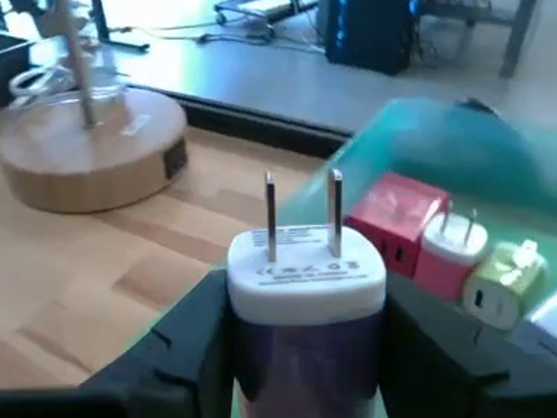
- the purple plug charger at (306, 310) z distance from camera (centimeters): 8.4
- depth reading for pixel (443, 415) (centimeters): 6.9
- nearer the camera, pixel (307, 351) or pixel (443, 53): pixel (307, 351)
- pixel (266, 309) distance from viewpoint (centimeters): 8.4
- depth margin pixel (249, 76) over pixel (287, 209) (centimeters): 249.2
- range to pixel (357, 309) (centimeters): 8.5
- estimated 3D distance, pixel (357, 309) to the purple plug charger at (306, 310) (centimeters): 0.9
